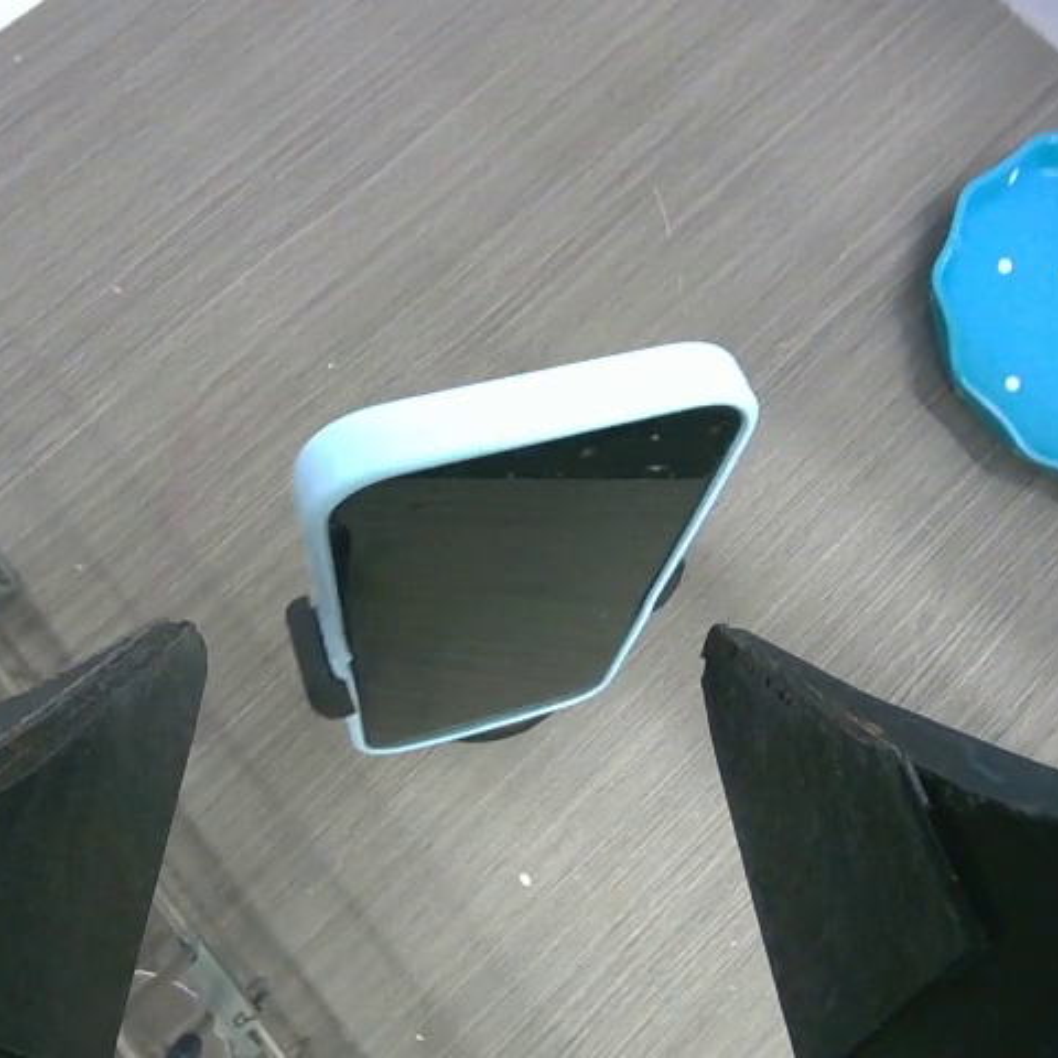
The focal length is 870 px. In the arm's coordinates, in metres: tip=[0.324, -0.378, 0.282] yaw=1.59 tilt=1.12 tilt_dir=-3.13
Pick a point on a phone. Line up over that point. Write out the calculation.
Phone: pixel (501, 527)
Spot straight below the gripper: (450, 663)
Gap right in the picture ≈ 0.007 m
Gap up in the picture ≈ 0.018 m
Picture right, in the arm's axes = (cos(yaw), sin(yaw)) = (cos(1.59), sin(1.59)) = (-0.019, 1.000)
Picture up, in the arm's axes = (-sin(yaw), cos(yaw)) = (-1.000, -0.019)
Move = gap right · picture right + gap up · picture up = 0.007 · (-0.019, 1.000) + 0.018 · (-1.000, -0.019) = (-0.018, 0.007) m
Target = tip + move = (0.324, -0.378) + (-0.018, 0.007) = (0.306, -0.371) m
Length of the move = √((-0.018)² + 0.007²) = 0.019 m
Lined up to begin with (within 0.02 m)? 0.019 < 0.02, so yes
